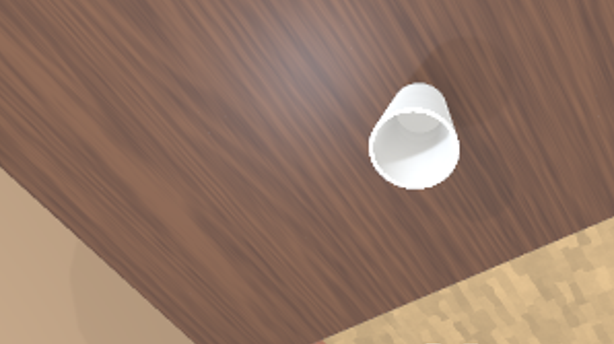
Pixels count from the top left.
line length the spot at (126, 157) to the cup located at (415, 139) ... 10.8 inches.
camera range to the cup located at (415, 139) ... 18.7 inches.
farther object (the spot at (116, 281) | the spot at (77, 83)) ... The spot at (116, 281).
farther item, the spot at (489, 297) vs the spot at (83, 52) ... The spot at (489, 297).
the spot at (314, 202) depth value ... 21.6 inches.
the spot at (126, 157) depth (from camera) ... 22.5 inches.
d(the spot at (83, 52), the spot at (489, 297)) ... 58.8 inches.
